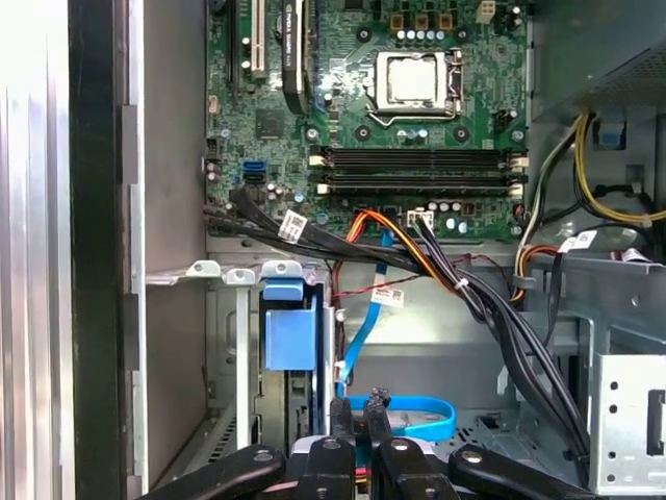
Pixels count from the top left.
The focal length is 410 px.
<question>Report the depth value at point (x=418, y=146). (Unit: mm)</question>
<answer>around 314 mm</answer>
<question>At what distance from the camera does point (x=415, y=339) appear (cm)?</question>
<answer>around 33.9 cm</answer>
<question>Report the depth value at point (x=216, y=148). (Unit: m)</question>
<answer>around 0.310 m</answer>
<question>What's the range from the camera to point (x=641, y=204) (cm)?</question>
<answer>around 32.0 cm</answer>
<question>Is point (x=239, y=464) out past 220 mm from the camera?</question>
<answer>no</answer>
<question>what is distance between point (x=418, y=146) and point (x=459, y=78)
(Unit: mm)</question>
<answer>around 60 mm</answer>
